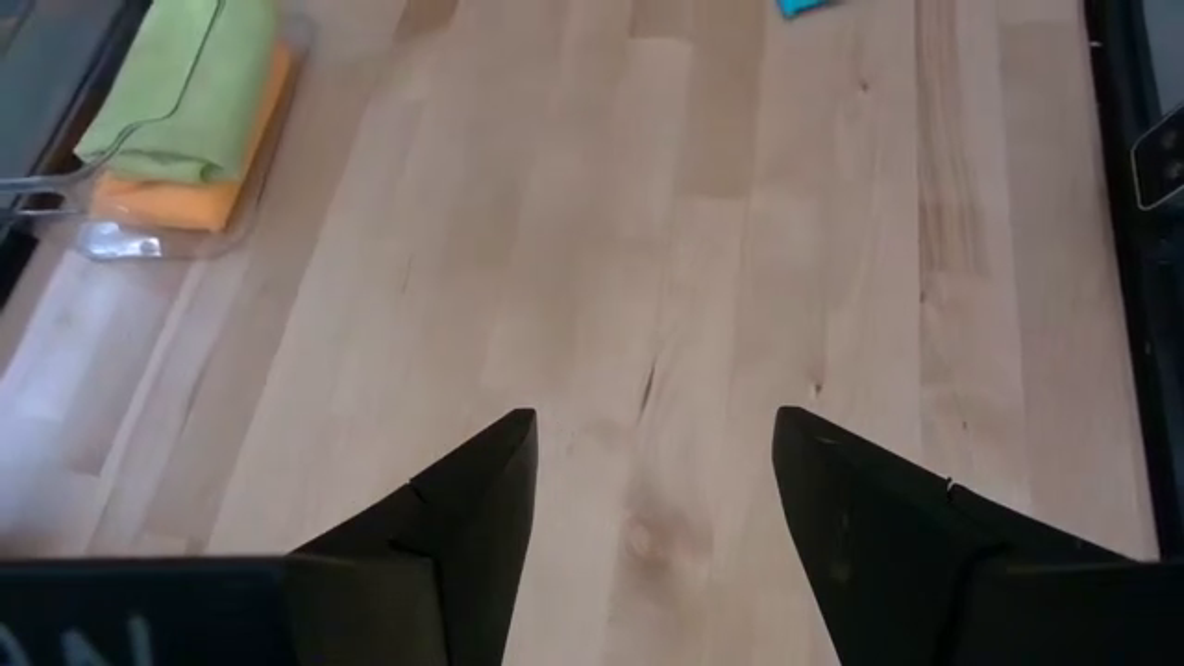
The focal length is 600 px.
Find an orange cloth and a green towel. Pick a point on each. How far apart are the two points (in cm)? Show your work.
Orange cloth: at (137, 202), depth ≈ 40.2 cm
Green towel: at (187, 148), depth ≈ 38.6 cm
Offset in the image plane ≈ 5.5 cm
Depth offset = 40.2 - 38.6 = 1.6 cm
Total distance = sqrt(offset in the image plane^2 + depth offset^2) = sqrt(5.5^2 + 1.6^2) = 5.7 cm
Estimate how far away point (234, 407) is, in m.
0.370
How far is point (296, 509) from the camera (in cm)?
33.9
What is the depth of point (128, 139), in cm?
39.4
